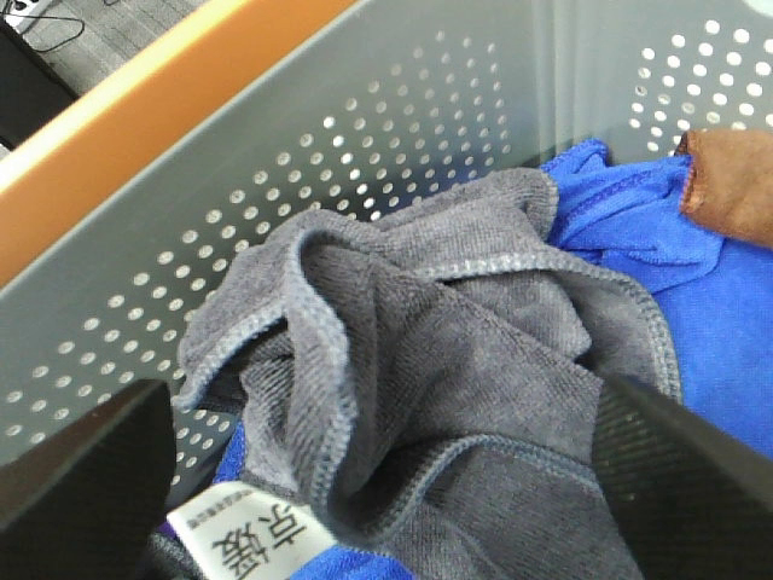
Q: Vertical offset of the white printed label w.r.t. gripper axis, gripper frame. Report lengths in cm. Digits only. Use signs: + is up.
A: -2.9
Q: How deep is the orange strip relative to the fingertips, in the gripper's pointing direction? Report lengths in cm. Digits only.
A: 6.8
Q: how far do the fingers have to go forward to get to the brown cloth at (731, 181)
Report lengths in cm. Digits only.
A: 11.1
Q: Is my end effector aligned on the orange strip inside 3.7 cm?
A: nope
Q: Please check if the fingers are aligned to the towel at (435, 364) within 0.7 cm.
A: nope
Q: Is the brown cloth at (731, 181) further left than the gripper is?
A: nope
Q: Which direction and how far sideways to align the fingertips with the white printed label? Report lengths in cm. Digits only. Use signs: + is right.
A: -2.9
